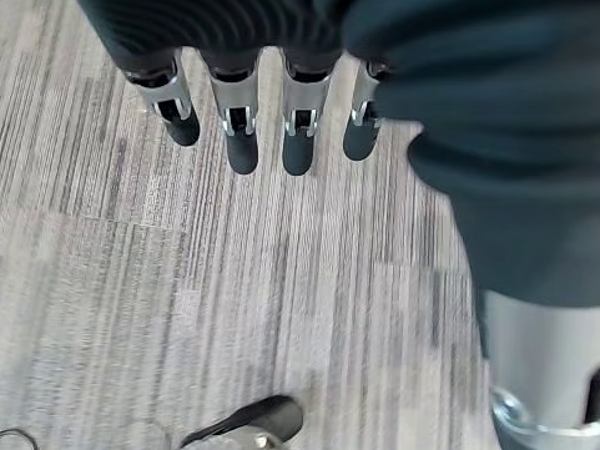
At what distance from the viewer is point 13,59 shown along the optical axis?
0.62 m

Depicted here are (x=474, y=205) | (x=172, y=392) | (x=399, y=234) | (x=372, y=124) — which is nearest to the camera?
(x=474, y=205)

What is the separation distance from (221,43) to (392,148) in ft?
2.18

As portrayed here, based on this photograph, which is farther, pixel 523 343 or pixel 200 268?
pixel 200 268

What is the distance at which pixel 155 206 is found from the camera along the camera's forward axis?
60.7 cm

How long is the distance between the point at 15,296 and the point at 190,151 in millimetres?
338

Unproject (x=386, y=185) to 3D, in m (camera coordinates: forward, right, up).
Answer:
(0.696, 0.149, 0.068)

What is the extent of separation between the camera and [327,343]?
60.4 centimetres

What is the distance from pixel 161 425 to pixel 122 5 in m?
0.59

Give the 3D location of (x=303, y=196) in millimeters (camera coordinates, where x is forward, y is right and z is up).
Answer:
(660, 6, 48)

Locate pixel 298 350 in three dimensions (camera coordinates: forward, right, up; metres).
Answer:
(0.592, -0.002, -0.197)

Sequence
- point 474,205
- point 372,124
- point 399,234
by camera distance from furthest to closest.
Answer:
point 399,234 → point 372,124 → point 474,205

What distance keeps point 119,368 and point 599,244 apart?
60.1 centimetres

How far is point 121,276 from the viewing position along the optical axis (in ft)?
1.87

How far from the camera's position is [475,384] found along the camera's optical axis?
0.63m

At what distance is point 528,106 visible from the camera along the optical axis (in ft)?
0.19

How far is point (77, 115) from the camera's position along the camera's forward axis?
0.62 metres

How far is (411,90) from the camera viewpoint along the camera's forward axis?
0.224ft

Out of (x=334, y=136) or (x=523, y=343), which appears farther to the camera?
(x=334, y=136)

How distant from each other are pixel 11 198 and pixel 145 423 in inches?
15.36

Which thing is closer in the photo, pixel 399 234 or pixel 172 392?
pixel 172 392

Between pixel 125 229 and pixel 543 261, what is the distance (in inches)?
23.74

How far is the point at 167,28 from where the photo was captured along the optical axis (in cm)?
8.1
